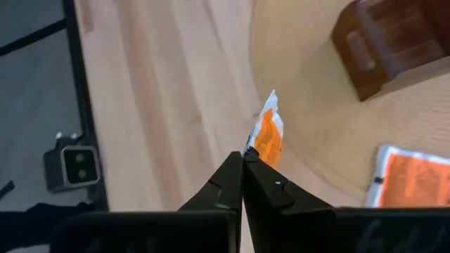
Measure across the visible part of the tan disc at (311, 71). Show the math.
Real size ≈ 20.6 cm
Edges: (252, 28), (417, 149)
Size in the image = sqrt((417 - 252)^2 + (149 - 28)^2) = 205 px
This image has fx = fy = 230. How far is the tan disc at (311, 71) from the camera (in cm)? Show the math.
Depth = focal length * real size / size in the image = 230 * 20.6 / 205 = 23.1 cm
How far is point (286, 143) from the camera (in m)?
0.240
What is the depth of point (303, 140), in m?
0.236
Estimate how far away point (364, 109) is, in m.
0.226
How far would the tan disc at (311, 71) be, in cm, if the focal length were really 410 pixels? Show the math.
Depth = focal length * real size / size in the image = 410 * 20.6 / 205 = 41.2 cm
